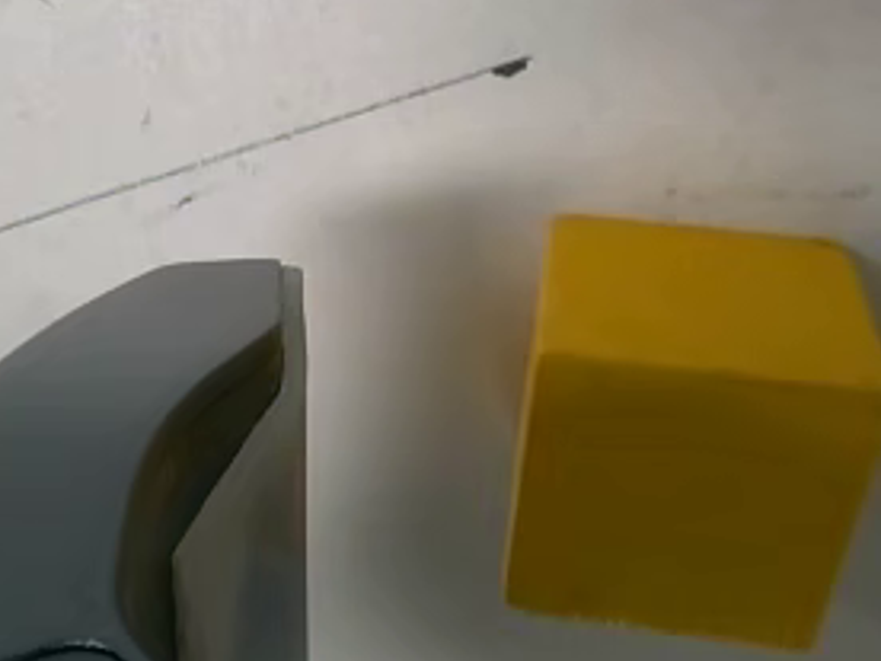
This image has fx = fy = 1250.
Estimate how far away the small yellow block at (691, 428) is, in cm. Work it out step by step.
True size ≈ 3.8 cm
Endpoints: (524, 405), (875, 454)
Size in the image = √((875 - 524)² + (454 - 405)²) = 354 px
Depth = focal length × true size / size in the image = 1250 × 3.8 / 354 = 13.4 cm
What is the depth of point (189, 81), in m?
0.179
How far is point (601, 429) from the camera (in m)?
0.141
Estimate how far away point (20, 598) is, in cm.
8.0
